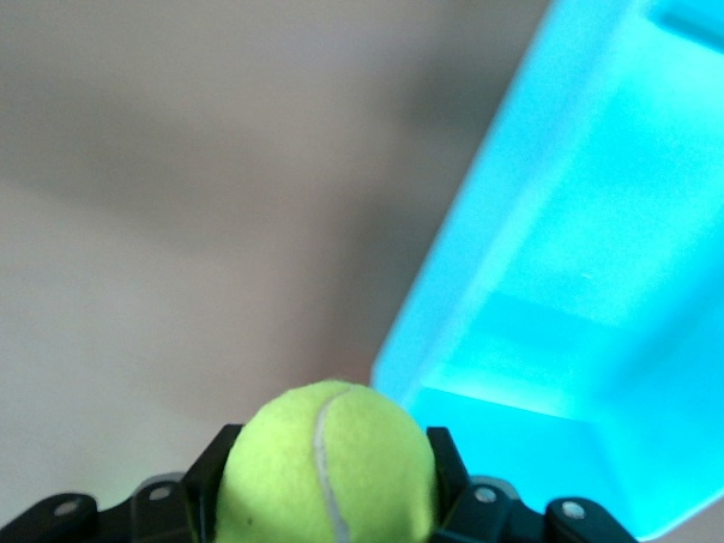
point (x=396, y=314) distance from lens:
34.7 centimetres
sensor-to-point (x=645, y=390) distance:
40.7 centimetres
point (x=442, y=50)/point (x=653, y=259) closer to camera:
point (x=442, y=50)
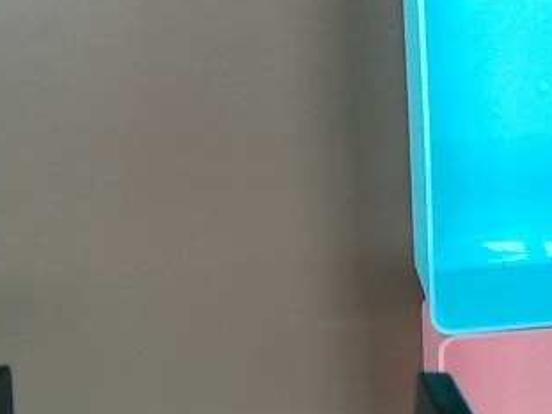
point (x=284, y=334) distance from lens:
61.2 centimetres
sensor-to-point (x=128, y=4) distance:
53.8 centimetres
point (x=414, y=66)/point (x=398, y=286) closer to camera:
point (x=414, y=66)
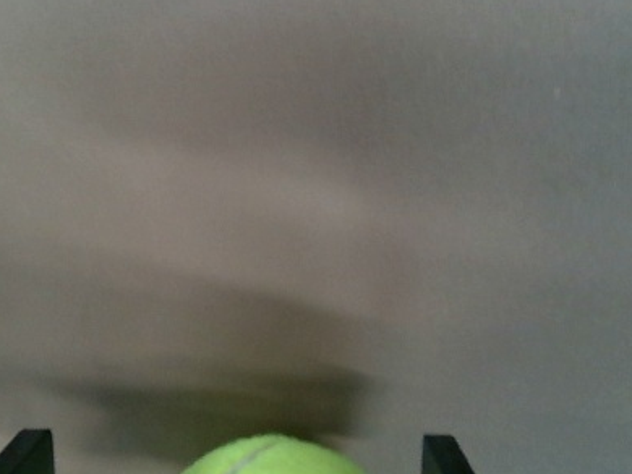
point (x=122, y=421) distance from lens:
16.4 centimetres
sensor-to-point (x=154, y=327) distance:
15.1 centimetres
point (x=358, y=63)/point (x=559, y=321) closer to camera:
point (x=358, y=63)
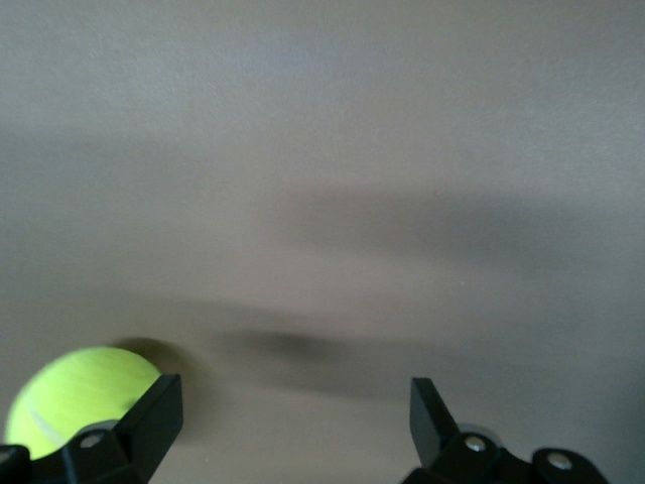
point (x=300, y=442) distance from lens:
22.9 centimetres
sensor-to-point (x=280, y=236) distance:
19.9 centimetres
